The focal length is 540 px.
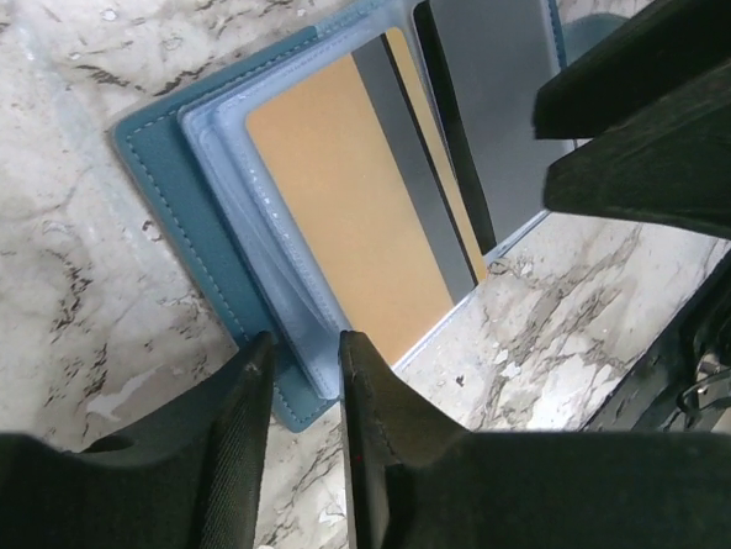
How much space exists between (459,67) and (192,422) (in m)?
0.135

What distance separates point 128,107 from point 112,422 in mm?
77

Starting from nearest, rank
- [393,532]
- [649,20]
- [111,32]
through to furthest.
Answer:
[393,532] → [111,32] → [649,20]

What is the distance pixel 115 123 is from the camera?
4.63 inches

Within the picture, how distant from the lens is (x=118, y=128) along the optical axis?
11.8 centimetres

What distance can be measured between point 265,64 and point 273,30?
0.41 inches

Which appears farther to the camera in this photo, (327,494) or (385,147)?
(327,494)

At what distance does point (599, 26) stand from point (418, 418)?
0.640ft

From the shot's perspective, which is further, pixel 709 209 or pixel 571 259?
pixel 571 259

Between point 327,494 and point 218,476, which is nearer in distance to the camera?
point 218,476

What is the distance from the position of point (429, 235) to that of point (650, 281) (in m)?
0.186

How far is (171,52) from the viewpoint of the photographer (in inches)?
4.80

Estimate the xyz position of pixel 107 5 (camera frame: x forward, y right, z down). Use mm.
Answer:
(112, -56, -58)

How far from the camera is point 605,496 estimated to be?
3.3cm

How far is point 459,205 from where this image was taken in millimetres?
176

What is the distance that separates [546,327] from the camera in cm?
24.4

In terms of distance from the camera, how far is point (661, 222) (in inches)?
5.16

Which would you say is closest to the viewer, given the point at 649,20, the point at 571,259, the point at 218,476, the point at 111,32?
the point at 218,476

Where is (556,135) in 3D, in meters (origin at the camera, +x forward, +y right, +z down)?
(0.161, 0.056, -0.041)

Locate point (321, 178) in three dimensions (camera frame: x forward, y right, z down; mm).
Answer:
(141, -12, -25)

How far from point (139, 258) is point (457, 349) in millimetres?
126

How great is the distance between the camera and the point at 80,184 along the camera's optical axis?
11.6 centimetres

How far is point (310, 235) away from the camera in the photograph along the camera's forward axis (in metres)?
0.142
